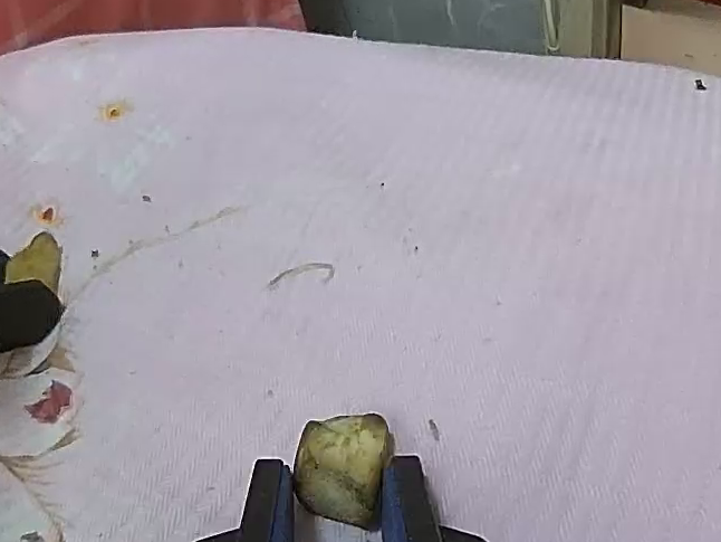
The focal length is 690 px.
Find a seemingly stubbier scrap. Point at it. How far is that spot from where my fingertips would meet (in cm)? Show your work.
Where the fingertips would meet: pixel (331, 492), depth ≈ 12.9 cm
Seemingly stubbier scrap: pixel (342, 452), depth ≈ 11.5 cm
Forward = object depth − fingertip depth = 11.5 − 12.9 = -1.4 cm
Right of the fingertips ≈ 0.2 cm
Down from the fingertips ≈ -1.1 cm
Straight-line distance = √(forward² + right² + down²) = √((-1.4)² + 0.2² + (-1.1)²) = 1.8 cm
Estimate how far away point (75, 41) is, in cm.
28.9
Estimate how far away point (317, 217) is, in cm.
17.2
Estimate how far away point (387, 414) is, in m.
0.125
